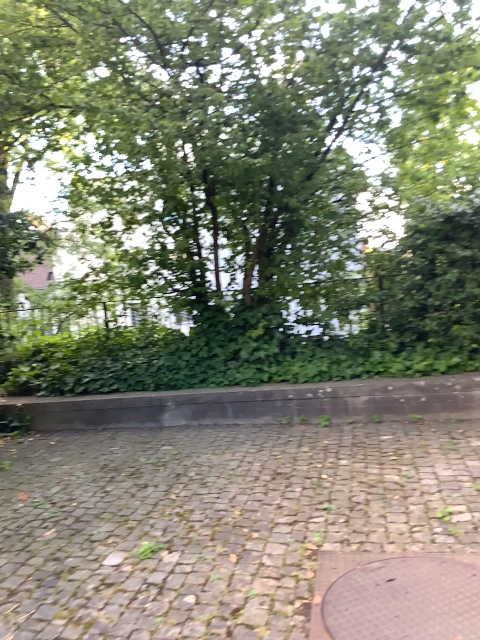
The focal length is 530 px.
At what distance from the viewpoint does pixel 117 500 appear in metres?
3.38

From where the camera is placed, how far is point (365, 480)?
135 inches

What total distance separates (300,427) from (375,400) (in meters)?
0.72

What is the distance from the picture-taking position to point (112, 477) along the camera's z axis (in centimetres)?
379

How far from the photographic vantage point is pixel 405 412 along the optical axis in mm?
4555

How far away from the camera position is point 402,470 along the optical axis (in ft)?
11.5

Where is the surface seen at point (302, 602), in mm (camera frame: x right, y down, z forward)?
(263, 1198, 2184)

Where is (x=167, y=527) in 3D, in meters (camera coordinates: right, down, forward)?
(-0.40, 1.20, 2.95)

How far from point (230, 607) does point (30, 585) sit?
3.13 feet

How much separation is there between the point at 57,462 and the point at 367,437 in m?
2.48

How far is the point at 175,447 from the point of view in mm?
4363

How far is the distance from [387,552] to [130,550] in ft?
4.22

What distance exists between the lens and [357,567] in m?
2.42

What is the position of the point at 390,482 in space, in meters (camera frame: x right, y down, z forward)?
(0.96, 1.07, 3.34)

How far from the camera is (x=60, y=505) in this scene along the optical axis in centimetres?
334

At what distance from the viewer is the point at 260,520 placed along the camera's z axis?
298 centimetres
